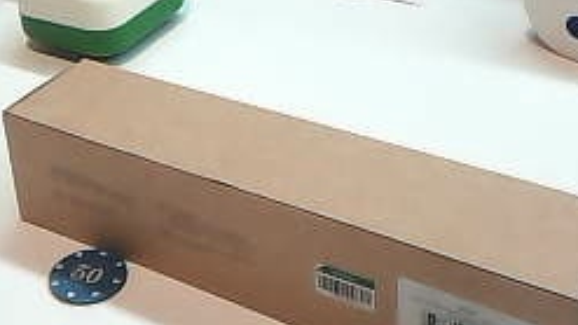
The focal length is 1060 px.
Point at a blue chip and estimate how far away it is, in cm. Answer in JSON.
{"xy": [85, 277], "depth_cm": 51.8}
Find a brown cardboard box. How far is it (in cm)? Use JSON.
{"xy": [471, 277], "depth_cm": 41.2}
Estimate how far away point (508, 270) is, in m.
0.405
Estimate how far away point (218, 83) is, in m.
0.673
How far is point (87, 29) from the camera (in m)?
0.687
